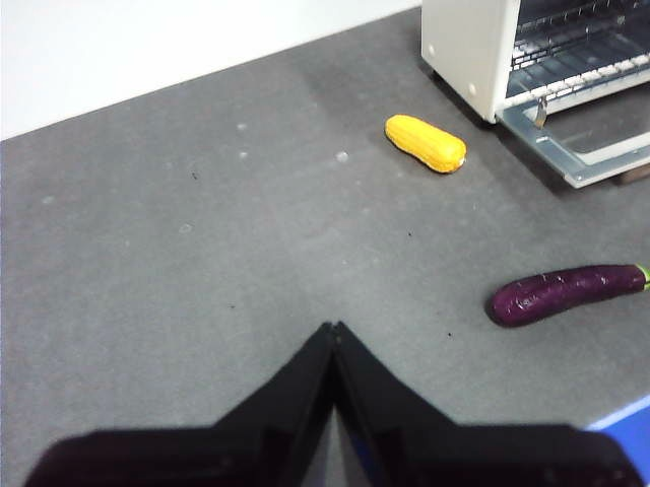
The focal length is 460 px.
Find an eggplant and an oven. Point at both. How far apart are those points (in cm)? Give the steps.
Eggplant: at (564, 291), depth ≈ 42.1 cm
Oven: at (463, 45), depth ≈ 59.4 cm
Gap in the image plane ≈ 30.2 cm
Depth gap = 59.4 - 42.1 = 17.3 cm
Distance = √(gap in the image plane² + depth gap²) = √(30.2² + 17.3²) = 34.8 cm
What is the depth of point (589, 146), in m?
0.58
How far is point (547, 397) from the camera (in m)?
0.40
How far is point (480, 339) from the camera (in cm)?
43.9
